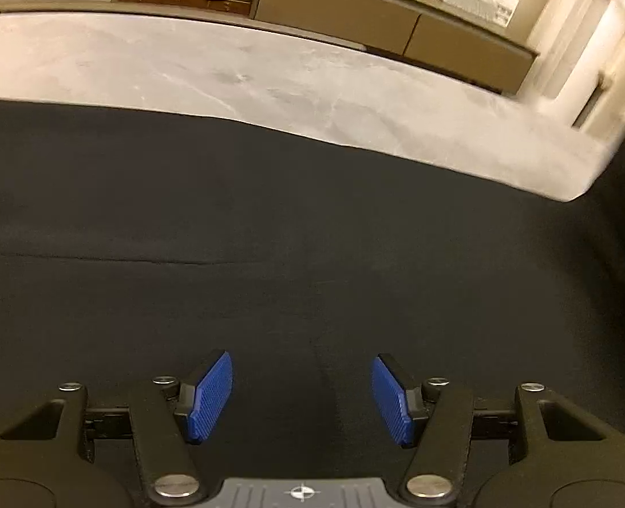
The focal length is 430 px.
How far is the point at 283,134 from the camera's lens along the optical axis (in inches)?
11.55

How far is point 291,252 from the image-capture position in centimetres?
21.7

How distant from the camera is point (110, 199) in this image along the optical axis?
8.01 inches

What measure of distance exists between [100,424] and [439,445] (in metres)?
0.071

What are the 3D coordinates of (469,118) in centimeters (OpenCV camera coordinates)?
(18.5, -16.0, 46.5)

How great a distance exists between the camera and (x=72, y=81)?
0.291 m

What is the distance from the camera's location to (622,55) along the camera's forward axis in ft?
4.270

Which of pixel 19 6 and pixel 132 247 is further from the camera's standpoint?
pixel 19 6

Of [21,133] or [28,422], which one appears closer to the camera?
[28,422]

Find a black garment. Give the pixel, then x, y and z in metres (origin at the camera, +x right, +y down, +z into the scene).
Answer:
(250, 231), at (-0.032, -0.012, 0.219)

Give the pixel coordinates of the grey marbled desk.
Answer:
(205, 66)

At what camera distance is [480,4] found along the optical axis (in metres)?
1.490

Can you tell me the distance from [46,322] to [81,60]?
280mm

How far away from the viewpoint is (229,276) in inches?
7.66

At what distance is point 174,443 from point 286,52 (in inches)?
17.48

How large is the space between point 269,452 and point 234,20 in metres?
1.429

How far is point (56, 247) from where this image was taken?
0.173 meters

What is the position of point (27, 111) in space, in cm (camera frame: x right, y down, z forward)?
(-18.5, -9.4, 22.3)

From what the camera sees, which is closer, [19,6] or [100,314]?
[100,314]
